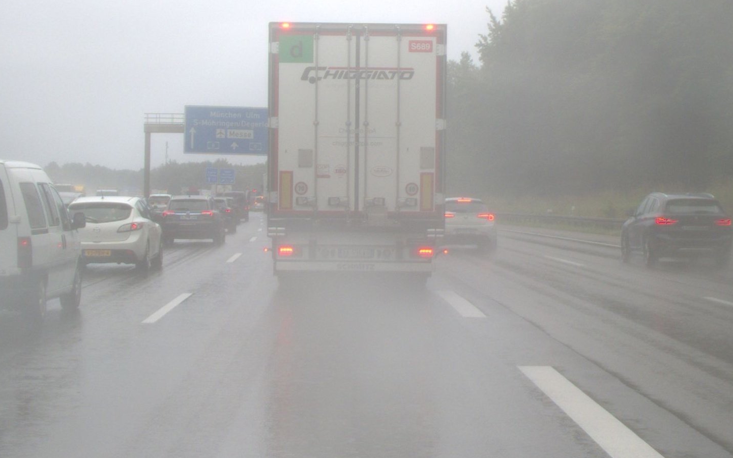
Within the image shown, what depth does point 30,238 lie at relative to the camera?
18754 millimetres

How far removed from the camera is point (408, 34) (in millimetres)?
25185

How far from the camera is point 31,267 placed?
18765 mm

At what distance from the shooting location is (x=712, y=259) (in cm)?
3623

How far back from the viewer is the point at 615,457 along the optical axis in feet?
33.0

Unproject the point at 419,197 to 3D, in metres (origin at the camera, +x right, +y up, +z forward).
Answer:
(0.77, 0.46, 25.18)

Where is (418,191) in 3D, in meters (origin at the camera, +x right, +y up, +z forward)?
(0.75, 0.53, 25.04)

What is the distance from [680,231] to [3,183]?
20050mm

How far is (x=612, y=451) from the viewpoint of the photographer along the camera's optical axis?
10.4 metres

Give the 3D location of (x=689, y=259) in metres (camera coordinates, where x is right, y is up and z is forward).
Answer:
(6.66, -0.62, 35.89)

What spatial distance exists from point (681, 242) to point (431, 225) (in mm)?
12165

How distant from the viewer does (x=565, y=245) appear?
25027mm

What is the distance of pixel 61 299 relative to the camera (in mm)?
18891

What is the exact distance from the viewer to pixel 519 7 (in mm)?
24985
